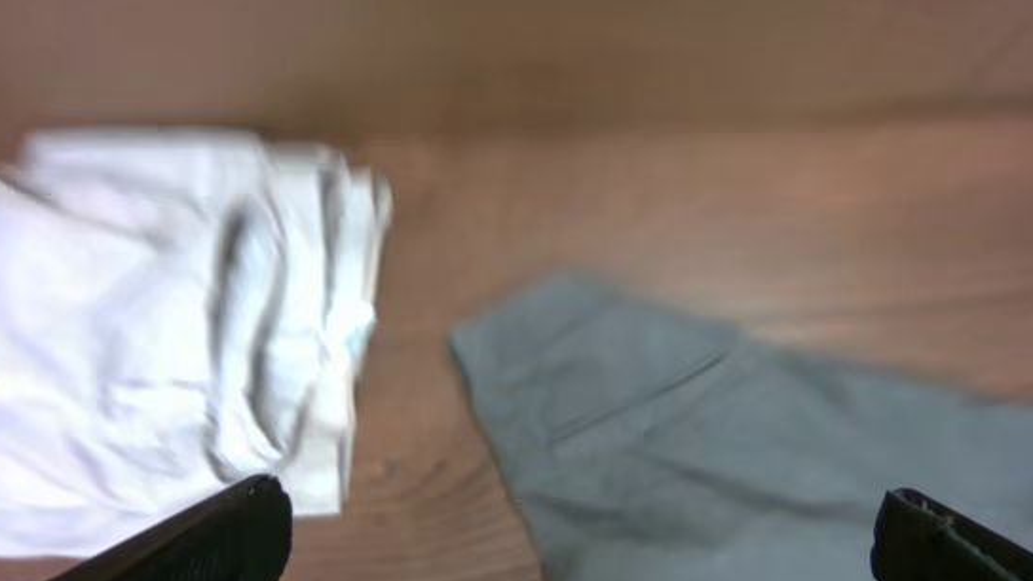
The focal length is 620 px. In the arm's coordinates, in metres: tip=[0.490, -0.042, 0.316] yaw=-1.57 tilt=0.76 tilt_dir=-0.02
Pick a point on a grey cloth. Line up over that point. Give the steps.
Grey cloth: pixel (703, 447)
Going straight down, the gripper lands at: (569, 490)
Gap right in the image ≈ 0.092 m
Gap up in the image ≈ 0.031 m
Image right, in the arm's axes = (cos(yaw), sin(yaw)) = (cos(-1.57), sin(-1.57)) = (0.001, -1.000)
Image up, in the arm's axes = (-sin(yaw), cos(yaw)) = (1.000, 0.001)
Move = gap right × image right + gap up × image up = 0.092 × (0.001, -1.000) + 0.031 × (1.000, 0.001) = (0.031, -0.092) m
Goal = tip + move = (0.490, -0.042) + (0.031, -0.092) = (0.521, -0.134) m
Distance to move = √(0.031² + (-0.092)²) = 0.097 m
Lined up to begin with (within 0.02 m)? 0.097 ≥ 0.02, so no
